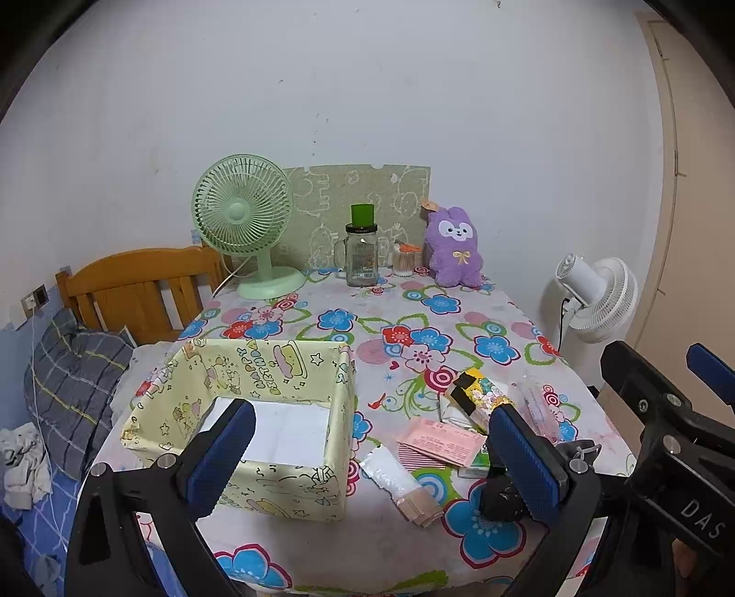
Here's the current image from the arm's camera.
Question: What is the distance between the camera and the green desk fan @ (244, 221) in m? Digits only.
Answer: 0.478

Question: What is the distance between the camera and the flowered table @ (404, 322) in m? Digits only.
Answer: 0.515

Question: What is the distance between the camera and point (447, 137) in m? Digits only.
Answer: 0.608

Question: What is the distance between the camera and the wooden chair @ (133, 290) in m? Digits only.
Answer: 0.712

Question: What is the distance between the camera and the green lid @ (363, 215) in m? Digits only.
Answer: 0.587

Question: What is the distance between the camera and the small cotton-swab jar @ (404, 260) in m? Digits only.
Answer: 0.694

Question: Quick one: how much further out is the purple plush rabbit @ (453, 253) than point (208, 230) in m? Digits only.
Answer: 0.152

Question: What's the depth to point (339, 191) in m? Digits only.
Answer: 0.675

